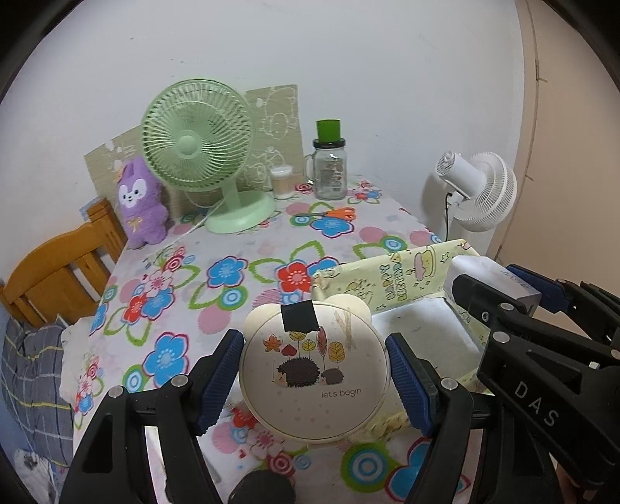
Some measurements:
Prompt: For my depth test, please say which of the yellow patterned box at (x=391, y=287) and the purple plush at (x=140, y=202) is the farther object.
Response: purple plush

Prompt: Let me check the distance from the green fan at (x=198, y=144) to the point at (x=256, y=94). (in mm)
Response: 265

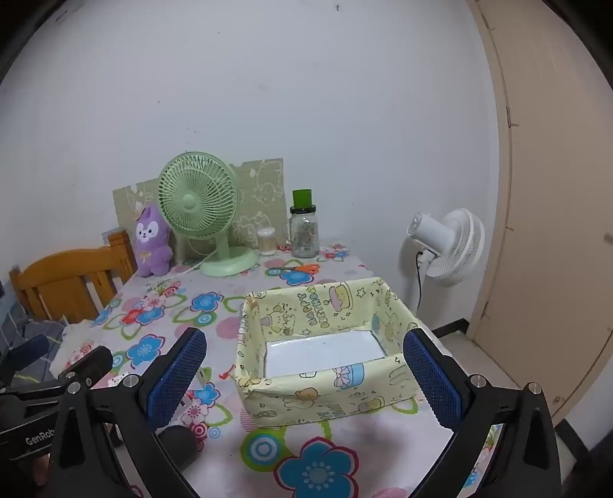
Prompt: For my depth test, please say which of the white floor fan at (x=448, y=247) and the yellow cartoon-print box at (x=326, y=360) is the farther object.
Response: white floor fan

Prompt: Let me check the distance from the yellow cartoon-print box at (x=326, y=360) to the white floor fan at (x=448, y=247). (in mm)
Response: 618

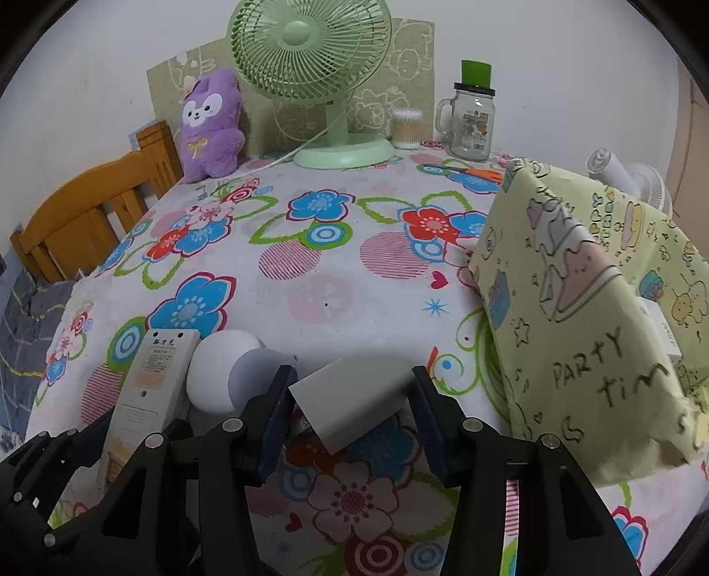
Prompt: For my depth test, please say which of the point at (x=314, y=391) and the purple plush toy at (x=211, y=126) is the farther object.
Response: purple plush toy at (x=211, y=126)

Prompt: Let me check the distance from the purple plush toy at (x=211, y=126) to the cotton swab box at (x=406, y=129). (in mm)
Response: 345

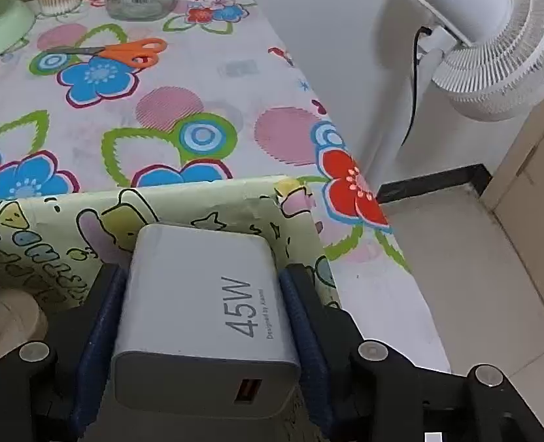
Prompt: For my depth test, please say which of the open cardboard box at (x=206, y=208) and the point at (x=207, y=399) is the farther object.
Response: open cardboard box at (x=206, y=208)

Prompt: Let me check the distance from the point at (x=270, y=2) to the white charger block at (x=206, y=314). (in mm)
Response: 578

